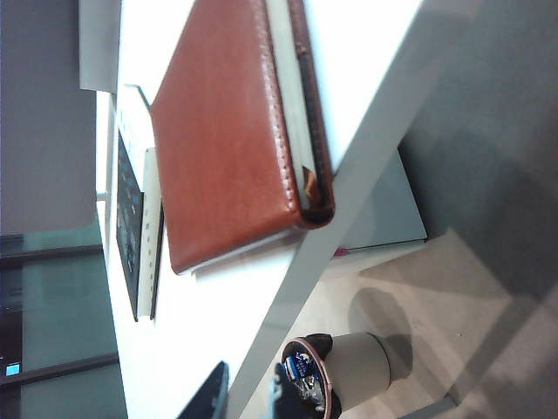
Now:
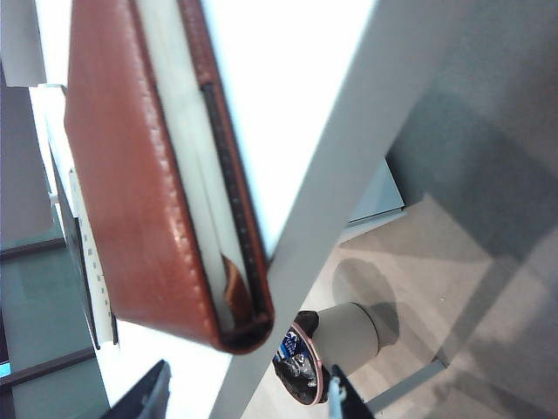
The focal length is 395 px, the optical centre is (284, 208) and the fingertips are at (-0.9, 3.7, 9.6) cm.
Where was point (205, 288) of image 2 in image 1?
[293, 178]
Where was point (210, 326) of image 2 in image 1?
[292, 202]
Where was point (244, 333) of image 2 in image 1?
[316, 213]
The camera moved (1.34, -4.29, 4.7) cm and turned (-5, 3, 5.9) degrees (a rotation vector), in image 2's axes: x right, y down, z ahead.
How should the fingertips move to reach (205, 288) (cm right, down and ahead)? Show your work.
In image 1: (293, 178)
Lens distortion: small
Corrected for the turn = (293, 178) rotated by (5, -3, -5.9) degrees = (267, 143)
Shift in y = 143 - 288 = -145 px
Pixels from centre = 143 - 208 = -65 px
Depth = (focal length * move down - pixels from centre * move ahead) / shift = (395 * (-4.29) - (-65) * 4.7) / (-145) = (-1694.55 - (-305.5)) / (-145) = -1389.05 / (-145) = 9.6 cm
Right of the camera = (x - centre x) * depth / focal length = (205 - 284) * 9.6 / 395 = -1.9 cm
Down from the camera = (y - centre y) * depth / focal length = (288 - 208) * 9.6 / 395 = 1.9 cm
From the fingertips = (right, down, depth) - fingertips = (-1.9, 1.9, 9.6) - (-0.9, 3.7, 9.6) = (-1.0, -1.8, 0.0) cm
Between the fingers? maybe
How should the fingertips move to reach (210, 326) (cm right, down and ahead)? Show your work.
In image 1: (292, 202)
Lens distortion: small
Corrected for the turn = (292, 202) rotated by (5, -3, -5.9) degrees = (269, 168)
Shift in y = 168 - 326 = -158 px
Pixels from centre = 168 - 208 = -40 px
Depth = (focal length * move down - pixels from centre * move ahead) / shift = (395 * (-4.29) - (-40) * 4.7) / (-158) = (-1694.55 - (-188)) / (-158) = -1506.55 / (-158) = 9.5 cm
Right of the camera = (x - centre x) * depth / focal length = (210 - 284) * 9.5 / 395 = -1.8 cm
Down from the camera = (y - centre y) * depth / focal length = (326 - 208) * 9.5 / 395 = 2.8 cm
From the fingertips = (right, down, depth) - fingertips = (-1.8, 2.8, 9.5) - (-0.9, 3.7, 9.6) = (-0.9, -0.9, -0.1) cm
Between the fingers? yes
